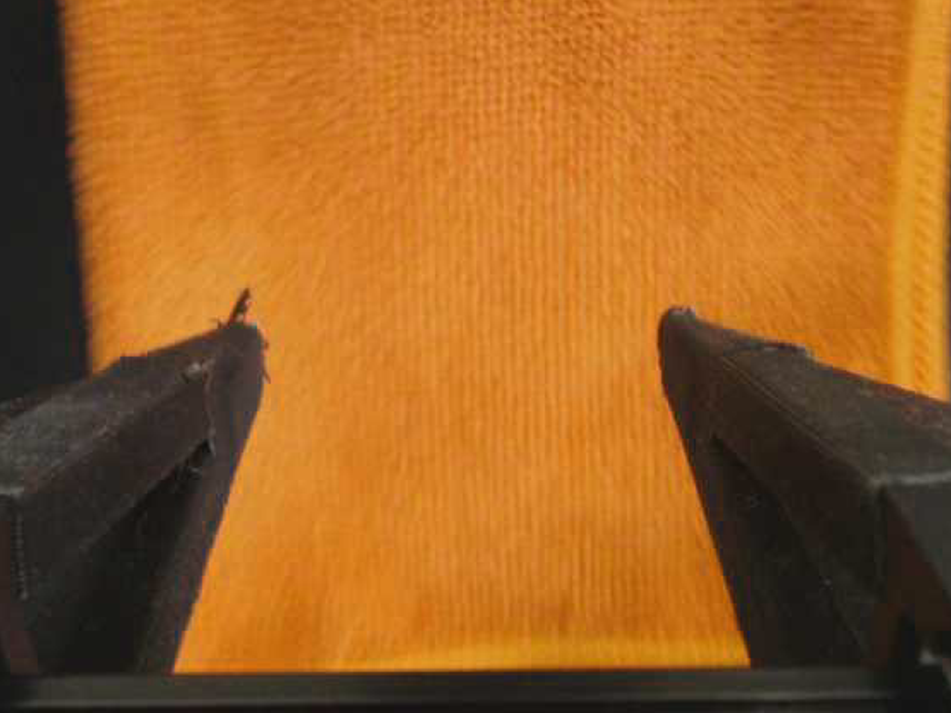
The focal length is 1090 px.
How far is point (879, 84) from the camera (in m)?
0.186
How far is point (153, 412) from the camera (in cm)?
11.4
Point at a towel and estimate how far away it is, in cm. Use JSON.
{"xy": [487, 148], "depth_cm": 18.9}
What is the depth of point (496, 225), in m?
0.191
